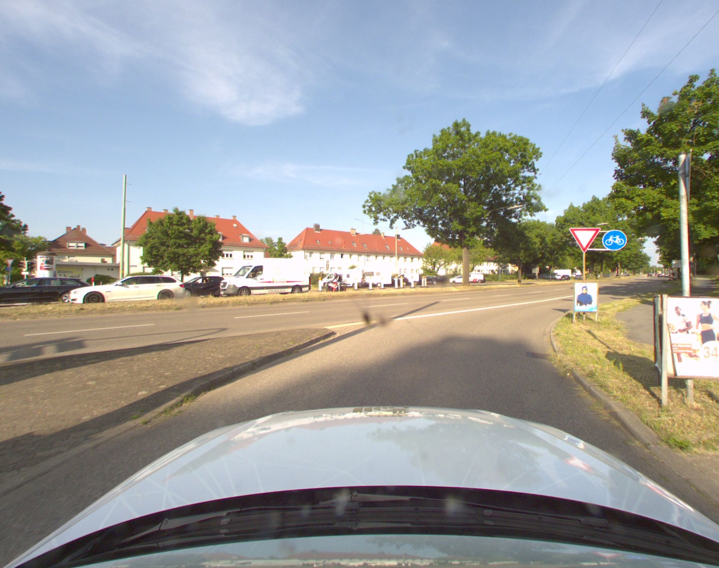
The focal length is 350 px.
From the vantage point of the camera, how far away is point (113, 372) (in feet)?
17.1

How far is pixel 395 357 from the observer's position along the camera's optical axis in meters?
6.58

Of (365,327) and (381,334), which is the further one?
(365,327)

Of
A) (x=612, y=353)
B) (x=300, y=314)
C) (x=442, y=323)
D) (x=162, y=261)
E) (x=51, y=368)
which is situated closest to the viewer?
(x=51, y=368)

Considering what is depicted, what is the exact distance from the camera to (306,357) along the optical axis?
660 centimetres

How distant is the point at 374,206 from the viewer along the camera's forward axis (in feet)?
100

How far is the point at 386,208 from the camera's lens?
1150 inches

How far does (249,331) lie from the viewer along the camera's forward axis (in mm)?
9772

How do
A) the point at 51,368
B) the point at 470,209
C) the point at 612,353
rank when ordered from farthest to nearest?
the point at 470,209, the point at 612,353, the point at 51,368

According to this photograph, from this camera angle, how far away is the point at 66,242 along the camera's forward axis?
67.3 m

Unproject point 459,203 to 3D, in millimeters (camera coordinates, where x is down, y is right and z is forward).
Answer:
(-6301, 7986, 26932)

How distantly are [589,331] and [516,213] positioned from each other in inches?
1059

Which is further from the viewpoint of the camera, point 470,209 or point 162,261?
point 162,261

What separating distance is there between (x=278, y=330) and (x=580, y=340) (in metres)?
7.64

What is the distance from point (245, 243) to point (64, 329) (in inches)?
2018

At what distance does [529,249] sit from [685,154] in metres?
35.4

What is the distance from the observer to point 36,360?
6.27m

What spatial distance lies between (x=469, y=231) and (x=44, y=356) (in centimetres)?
2728

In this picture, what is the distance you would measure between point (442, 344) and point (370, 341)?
166 centimetres

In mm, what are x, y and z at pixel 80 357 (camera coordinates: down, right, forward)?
(1254, -4801, 6274)

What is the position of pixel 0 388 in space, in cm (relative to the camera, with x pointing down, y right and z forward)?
(133, -463, 476)

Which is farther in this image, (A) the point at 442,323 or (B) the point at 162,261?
(B) the point at 162,261

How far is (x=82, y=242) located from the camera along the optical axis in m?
68.6
